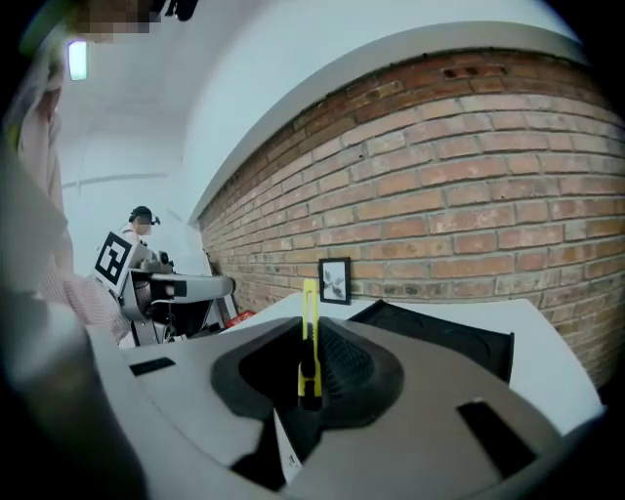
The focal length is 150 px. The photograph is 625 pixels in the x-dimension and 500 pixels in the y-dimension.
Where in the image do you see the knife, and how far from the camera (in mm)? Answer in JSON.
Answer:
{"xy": [310, 333], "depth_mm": 103}

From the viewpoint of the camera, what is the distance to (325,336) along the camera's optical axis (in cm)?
9.5

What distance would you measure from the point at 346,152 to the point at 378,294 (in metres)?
0.448

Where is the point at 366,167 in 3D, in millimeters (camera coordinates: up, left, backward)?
(231, -150, -377)

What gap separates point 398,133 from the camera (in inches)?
11.85

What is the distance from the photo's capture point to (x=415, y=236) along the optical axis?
1.098ft

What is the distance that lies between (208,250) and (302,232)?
4.768 feet

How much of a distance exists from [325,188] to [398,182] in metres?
0.229

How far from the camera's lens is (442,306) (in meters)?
0.301

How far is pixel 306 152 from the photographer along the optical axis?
489 mm

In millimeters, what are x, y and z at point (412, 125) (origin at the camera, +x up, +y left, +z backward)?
(321, -257, -274)

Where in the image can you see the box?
[444, 337]

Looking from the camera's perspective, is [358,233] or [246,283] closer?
[358,233]

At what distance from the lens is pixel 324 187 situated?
1.549ft

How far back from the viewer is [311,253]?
0.555m

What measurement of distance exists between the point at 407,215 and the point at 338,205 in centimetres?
20.7

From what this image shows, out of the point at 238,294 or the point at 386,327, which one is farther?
the point at 238,294

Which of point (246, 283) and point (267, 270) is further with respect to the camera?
point (246, 283)

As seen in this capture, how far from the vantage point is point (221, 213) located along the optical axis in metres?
1.051
